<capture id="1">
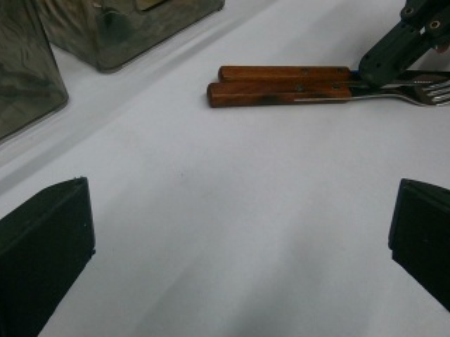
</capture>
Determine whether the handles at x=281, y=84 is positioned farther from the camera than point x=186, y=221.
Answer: Yes
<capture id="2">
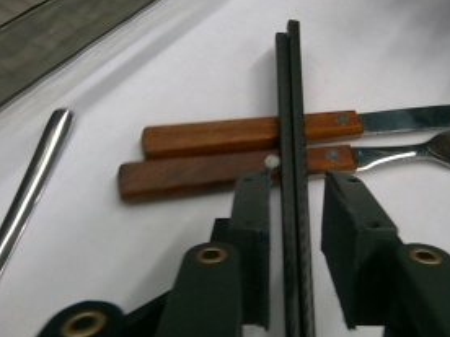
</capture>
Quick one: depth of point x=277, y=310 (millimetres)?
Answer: 125 millimetres
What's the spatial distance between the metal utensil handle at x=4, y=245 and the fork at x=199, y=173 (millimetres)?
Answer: 76 millimetres
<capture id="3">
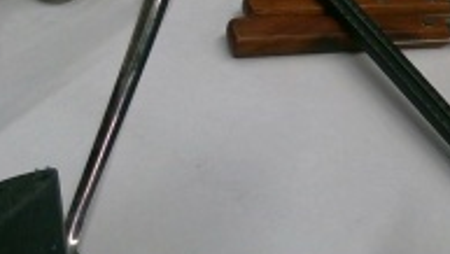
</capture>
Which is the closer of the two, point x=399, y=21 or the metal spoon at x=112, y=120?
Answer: The metal spoon at x=112, y=120
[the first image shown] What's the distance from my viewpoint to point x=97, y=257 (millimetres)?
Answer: 134 millimetres
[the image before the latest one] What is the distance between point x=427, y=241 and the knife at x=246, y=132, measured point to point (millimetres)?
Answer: 89 millimetres
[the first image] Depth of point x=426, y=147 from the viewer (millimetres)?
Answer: 196 millimetres
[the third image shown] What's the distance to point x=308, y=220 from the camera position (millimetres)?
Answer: 157 millimetres
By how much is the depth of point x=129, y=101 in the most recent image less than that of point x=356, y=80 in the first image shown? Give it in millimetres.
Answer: 33 millimetres
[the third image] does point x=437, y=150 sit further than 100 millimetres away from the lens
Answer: Yes
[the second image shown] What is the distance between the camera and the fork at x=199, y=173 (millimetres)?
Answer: 143 millimetres
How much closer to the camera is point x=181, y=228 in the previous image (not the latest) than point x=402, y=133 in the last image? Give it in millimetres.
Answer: 44 millimetres
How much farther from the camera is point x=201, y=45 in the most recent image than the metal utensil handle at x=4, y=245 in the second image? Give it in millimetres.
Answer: 74 millimetres
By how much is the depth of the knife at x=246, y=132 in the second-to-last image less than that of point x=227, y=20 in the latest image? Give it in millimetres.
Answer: 72 millimetres
